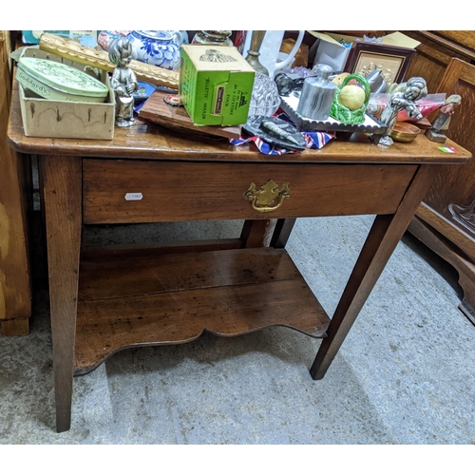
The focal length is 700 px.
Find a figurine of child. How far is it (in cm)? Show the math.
Pixel: (123, 82)
Opposite edges: (120, 38), (126, 126)
Apparent size = √((126 − 120)² + (126 − 38)²) = 88 px
Real size ≈ 17.7 cm
Distance from the camera = focal length × real size / apparent size = 700 × 17.7 / 88 = 140.8 cm
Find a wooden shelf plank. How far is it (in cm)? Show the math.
Pixel: (188, 299)
Opposite edges: (78, 311), (308, 288)
Apparent size = √((308 − 78)² + (311 − 288)²) = 231 px
Real size ≈ 67.9 cm
Distance from the camera = focal length × real size / apparent size = 700 × 67.9 / 231 = 205.8 cm
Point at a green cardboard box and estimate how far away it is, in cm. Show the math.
Pixel: (215, 85)
Opposite edges: (198, 45), (233, 124)
Apparent size = √((233 − 198)² + (124 − 45)²) = 86 px
Real size ≈ 17.1 cm
Distance from the camera = focal length × real size / apparent size = 700 × 17.1 / 86 = 139.2 cm
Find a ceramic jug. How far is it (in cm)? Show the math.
Pixel: (274, 50)
Opposite edges: (243, 49), (296, 50)
Apparent size = √((296 − 243)² + (50 − 49)²) = 53 px
Real size ≈ 13.0 cm
Distance from the camera = focal length × real size / apparent size = 700 × 13.0 / 53 = 171.7 cm
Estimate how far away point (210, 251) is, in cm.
226.2
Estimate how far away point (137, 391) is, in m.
1.980
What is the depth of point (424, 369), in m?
2.296
